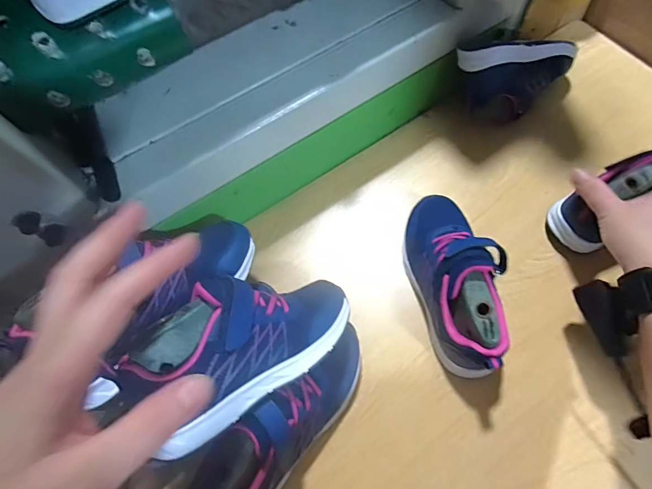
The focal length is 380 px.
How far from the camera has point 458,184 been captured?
47.5cm

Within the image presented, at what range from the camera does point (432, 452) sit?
1.187 feet

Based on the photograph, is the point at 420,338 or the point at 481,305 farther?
the point at 420,338

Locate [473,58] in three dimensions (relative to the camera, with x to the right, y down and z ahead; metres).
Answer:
(0.174, -0.218, 0.432)

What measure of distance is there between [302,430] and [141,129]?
1.067ft

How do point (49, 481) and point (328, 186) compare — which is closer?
point (49, 481)

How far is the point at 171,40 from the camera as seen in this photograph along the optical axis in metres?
0.32

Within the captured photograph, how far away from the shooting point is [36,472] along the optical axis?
160 millimetres

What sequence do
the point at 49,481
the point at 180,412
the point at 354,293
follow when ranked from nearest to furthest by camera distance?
the point at 49,481 < the point at 180,412 < the point at 354,293

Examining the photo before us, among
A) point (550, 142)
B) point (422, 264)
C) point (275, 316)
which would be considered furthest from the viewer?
point (550, 142)

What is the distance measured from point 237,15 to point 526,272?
392 millimetres

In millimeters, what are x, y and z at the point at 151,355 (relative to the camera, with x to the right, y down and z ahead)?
(-119, 77, 277)

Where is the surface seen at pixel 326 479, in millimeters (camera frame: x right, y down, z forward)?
(2, 224, 365)

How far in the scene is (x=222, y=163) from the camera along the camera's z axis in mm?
393

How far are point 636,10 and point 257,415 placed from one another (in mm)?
711

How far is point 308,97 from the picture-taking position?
396 millimetres

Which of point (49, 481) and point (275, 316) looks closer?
point (49, 481)

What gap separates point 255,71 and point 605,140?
0.46 m

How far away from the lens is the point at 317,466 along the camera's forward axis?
1.212 feet

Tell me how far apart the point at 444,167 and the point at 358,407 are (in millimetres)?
310

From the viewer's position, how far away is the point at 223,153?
15.17 inches

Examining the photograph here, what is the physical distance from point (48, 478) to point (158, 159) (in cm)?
28.2

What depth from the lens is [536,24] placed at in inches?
20.29
